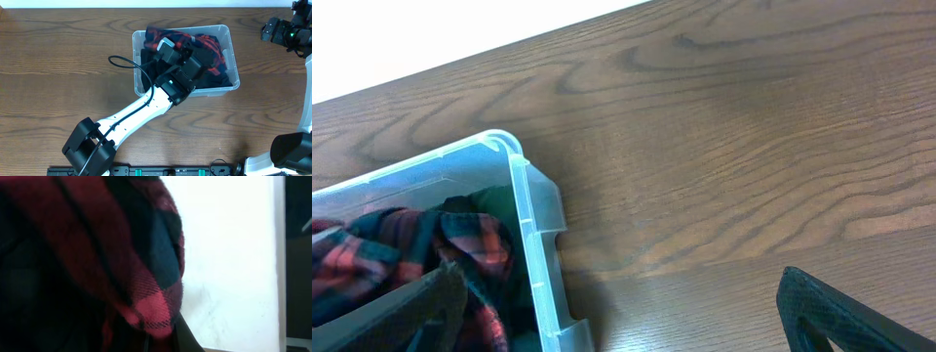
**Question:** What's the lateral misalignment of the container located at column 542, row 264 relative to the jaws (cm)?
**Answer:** Left: 6.6 centimetres

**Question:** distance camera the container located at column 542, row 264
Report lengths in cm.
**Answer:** About 26.2 centimetres

